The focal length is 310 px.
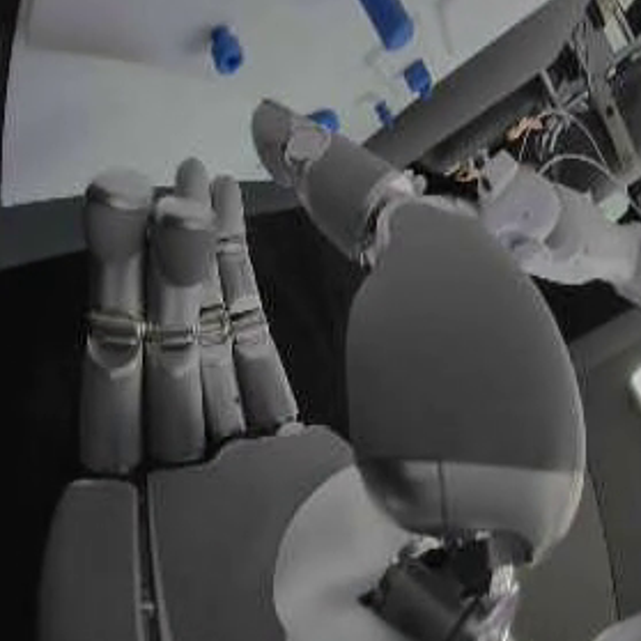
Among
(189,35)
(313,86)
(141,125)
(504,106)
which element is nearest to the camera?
(189,35)

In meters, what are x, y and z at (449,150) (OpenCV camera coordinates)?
(0.621, -0.623, 1.289)

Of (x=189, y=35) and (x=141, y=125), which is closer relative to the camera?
(x=189, y=35)

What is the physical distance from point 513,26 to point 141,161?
16.30 inches

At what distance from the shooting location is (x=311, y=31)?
0.147m

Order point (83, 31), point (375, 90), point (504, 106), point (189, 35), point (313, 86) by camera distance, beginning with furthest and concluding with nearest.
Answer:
point (504, 106) → point (375, 90) → point (313, 86) → point (189, 35) → point (83, 31)

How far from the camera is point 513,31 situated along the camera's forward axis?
265mm

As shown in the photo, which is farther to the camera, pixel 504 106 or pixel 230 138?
pixel 504 106

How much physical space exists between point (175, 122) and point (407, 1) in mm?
169

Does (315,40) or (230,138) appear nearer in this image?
(315,40)

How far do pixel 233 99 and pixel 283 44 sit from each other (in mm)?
45

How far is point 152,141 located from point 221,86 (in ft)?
0.177

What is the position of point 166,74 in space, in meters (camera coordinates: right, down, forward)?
(-0.079, -0.098, 0.122)

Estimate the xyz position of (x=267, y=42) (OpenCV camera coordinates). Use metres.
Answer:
(-0.029, -0.123, 0.139)

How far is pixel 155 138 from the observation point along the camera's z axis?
16.3 centimetres

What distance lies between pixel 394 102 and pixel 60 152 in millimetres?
324

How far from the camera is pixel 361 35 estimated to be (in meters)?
0.172

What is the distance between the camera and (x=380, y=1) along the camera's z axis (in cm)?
10.1

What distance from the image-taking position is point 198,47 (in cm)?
11.8

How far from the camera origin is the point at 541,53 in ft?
1.281

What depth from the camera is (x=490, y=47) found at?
28.5 centimetres

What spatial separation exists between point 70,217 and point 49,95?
0.111 metres

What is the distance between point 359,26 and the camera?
0.161 meters
